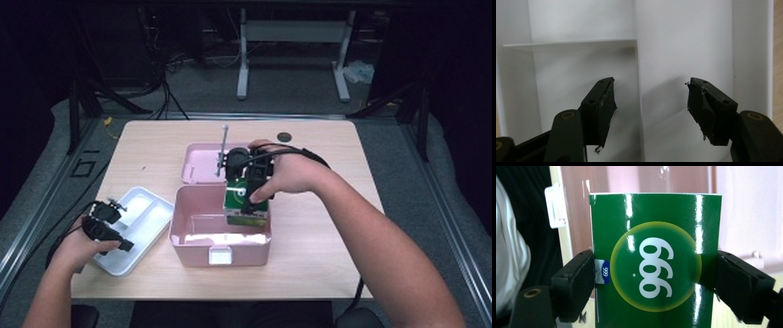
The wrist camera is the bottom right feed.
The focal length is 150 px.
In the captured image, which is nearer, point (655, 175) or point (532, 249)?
point (655, 175)

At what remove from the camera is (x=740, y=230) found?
0.797 feet

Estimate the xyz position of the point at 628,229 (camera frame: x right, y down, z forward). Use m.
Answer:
(-0.006, -0.009, 0.081)

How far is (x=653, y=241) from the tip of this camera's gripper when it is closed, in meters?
0.032

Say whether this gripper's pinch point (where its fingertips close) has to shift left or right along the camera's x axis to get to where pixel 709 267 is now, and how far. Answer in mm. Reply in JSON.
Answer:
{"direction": "right", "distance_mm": 32}

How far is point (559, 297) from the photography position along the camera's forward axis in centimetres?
6.4

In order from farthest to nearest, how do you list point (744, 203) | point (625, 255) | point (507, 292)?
point (507, 292)
point (744, 203)
point (625, 255)

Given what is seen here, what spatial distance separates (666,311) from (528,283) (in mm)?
372

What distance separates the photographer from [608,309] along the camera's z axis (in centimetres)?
9.1

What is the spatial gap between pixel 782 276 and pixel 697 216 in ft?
0.976

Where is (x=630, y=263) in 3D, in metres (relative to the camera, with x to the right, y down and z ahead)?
(-0.005, 0.010, 0.084)

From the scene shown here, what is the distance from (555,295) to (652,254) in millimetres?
51

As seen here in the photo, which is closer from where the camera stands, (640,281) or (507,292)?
(640,281)

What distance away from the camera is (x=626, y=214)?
0.080m

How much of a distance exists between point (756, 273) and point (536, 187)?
16.87 inches

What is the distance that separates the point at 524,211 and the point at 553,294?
0.342 m

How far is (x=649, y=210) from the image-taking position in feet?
0.260

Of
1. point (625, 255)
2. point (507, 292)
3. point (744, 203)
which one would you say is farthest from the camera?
point (507, 292)

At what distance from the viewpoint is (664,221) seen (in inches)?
3.15

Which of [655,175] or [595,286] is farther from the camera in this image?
[655,175]

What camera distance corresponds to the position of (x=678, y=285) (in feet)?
0.283

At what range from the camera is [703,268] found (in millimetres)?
85

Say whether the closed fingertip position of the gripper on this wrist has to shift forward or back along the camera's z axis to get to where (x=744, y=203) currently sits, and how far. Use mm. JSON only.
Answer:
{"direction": "forward", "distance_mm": 125}

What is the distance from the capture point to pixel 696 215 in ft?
0.260

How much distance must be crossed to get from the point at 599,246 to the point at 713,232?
6.5cm

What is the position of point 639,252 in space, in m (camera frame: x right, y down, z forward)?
(0.000, 0.003, 0.083)

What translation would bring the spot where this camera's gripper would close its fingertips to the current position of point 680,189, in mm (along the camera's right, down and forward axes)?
(60, -103, 134)
